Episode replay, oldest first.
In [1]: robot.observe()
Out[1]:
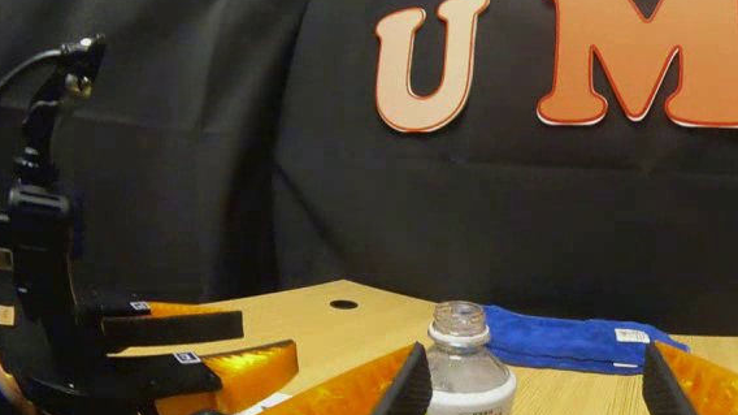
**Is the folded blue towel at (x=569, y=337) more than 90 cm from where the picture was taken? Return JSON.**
{"estimate": false}

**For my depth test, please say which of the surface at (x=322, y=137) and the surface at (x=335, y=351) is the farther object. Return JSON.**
{"estimate": "surface at (x=322, y=137)"}

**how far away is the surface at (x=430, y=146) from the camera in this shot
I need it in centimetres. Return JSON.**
{"estimate_cm": 78.2}

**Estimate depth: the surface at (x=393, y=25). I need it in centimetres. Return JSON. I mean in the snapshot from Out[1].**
{"estimate_cm": 88.2}

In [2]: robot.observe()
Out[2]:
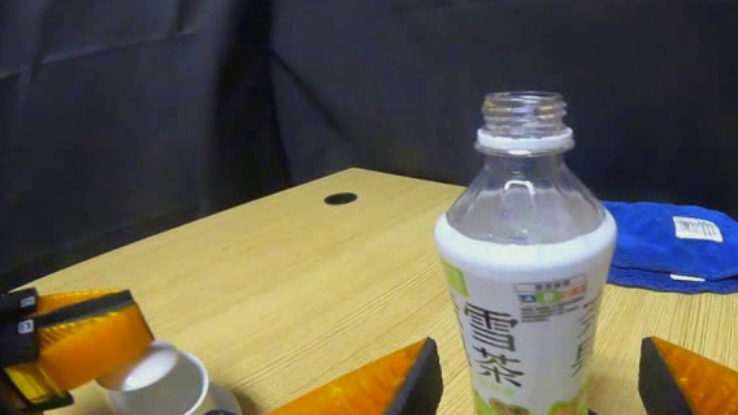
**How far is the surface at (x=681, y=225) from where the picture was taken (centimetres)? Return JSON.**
{"estimate_cm": 32.1}

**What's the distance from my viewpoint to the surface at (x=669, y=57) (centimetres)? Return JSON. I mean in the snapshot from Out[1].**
{"estimate_cm": 42.7}

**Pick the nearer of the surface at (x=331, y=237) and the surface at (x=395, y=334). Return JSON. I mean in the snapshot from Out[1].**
{"estimate": "surface at (x=395, y=334)"}

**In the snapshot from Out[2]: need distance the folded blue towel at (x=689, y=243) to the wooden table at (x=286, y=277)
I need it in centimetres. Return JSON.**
{"estimate_cm": 41.4}

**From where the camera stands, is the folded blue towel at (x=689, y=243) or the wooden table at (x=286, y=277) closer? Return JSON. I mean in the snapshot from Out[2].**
{"estimate": "folded blue towel"}

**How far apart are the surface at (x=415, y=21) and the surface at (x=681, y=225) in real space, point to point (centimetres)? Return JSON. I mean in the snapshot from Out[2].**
{"estimate_cm": 49.4}

